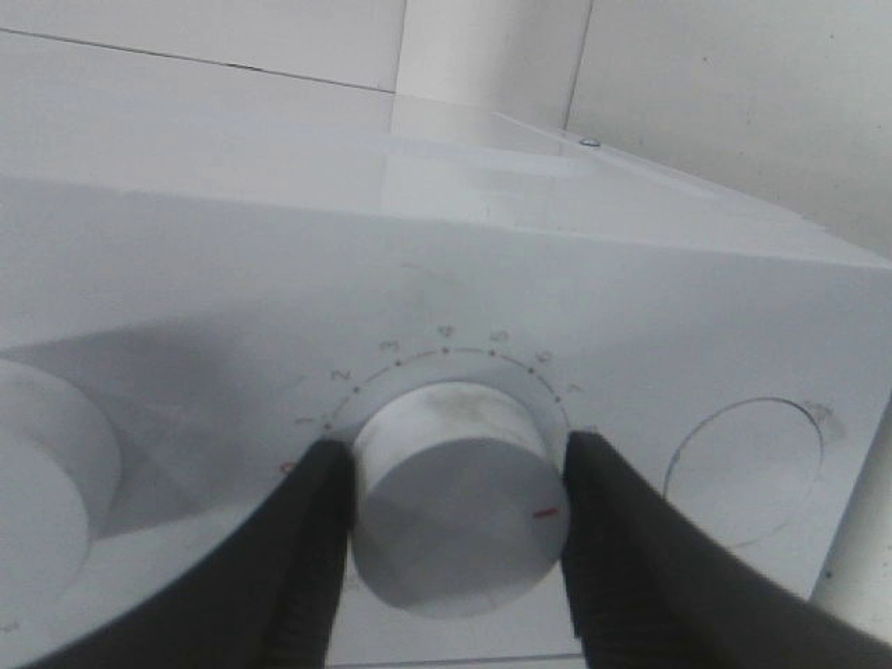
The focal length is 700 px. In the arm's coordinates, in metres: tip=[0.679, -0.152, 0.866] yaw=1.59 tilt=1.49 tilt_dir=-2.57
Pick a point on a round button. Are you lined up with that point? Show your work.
Round button: pixel (737, 467)
Where the gripper would land, going straight down: (447, 490)
Offset right in the image: about -0.001 m
Offset up in the image: about 0.009 m
Image right, in the arm's axes = (cos(yaw), sin(yaw)) = (cos(1.59), sin(1.59)) = (-0.019, 1.000)
Image up, in the arm's axes = (-sin(yaw), cos(yaw)) = (-1.000, -0.019)
Move = offset right * image right + offset up * image up = -0.001 * (-0.019, 1.000) + 0.009 * (-1.000, -0.019) = (-0.009, -0.001) m
Goal = tip + move = (0.679, -0.152) + (-0.009, -0.001) = (0.670, -0.153) m
Length of the move = sqrt((-0.009)^2 + (-0.001)^2) = 0.009 m
Lined up (within 0.02 m)? 0.009 < 0.02, so yes
